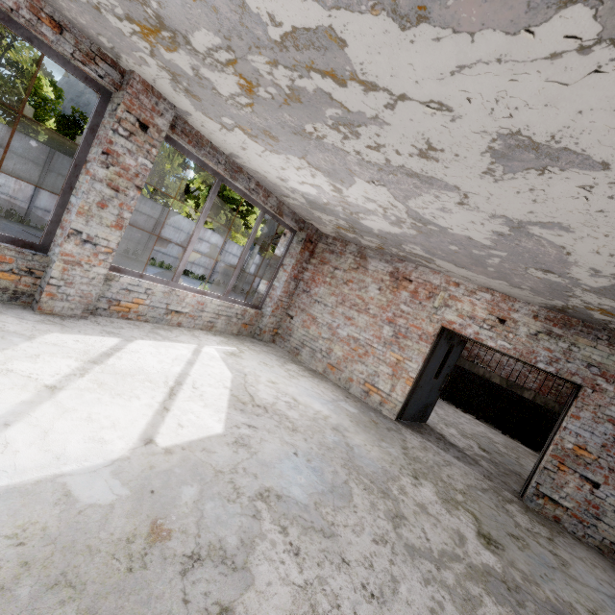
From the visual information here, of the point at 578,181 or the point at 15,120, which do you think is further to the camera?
the point at 15,120

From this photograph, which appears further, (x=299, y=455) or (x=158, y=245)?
(x=158, y=245)

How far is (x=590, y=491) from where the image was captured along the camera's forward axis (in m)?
4.83

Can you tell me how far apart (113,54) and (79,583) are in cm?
479

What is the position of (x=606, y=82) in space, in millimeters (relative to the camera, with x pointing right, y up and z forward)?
(1401, 1055, 1439)

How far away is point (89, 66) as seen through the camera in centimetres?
350

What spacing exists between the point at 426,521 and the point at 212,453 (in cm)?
241

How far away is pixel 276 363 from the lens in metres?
6.51

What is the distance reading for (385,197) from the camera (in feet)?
12.9

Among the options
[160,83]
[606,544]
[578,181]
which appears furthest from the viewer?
[606,544]

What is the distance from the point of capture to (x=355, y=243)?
754 centimetres

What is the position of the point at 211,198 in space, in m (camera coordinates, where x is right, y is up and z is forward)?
(-1.71, 1.95, 5.50)

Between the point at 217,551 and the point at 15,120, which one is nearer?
the point at 217,551

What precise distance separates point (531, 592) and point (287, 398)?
134 inches

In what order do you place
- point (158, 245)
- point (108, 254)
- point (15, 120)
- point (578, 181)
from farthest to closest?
point (158, 245)
point (15, 120)
point (108, 254)
point (578, 181)

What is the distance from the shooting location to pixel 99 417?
2604mm

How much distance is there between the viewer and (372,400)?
22.0ft

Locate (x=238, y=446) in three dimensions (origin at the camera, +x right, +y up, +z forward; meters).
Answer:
(-0.69, -1.40, 3.10)

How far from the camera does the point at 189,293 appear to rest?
5.80 m

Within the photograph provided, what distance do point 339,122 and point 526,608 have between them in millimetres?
4613

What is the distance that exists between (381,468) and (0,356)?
429 cm

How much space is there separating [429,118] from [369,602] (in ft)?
11.1

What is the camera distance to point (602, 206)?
227cm
